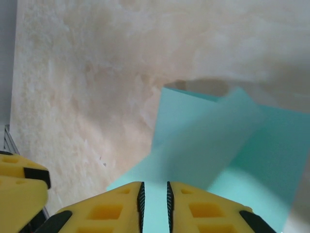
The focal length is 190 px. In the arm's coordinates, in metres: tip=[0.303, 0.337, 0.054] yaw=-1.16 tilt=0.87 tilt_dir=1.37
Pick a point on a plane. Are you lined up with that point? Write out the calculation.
Plane: at (218, 141)
Where the gripper would land if lowered straight down: (199, 173)
Gap right in the picture: about 0.013 m
Gap up in the picture: about 0.022 m
Picture right, in the arm's axes = (cos(yaw), sin(yaw)) = (cos(-1.16), sin(-1.16)) = (0.399, -0.917)
Picture up, in the arm's axes = (-sin(yaw), cos(yaw)) = (0.917, 0.399)
Move = gap right * picture right + gap up * picture up = 0.013 * (0.399, -0.917) + 0.022 * (0.917, 0.399) = (0.025, -0.003) m
Target = tip + move = (0.303, 0.337) + (0.025, -0.003) = (0.328, 0.334) m
Length of the move = sqrt(0.025^2 + (-0.003)^2) = 0.025 m
Lined up (within 0.02 m)? 0.025 >= 0.02, so no
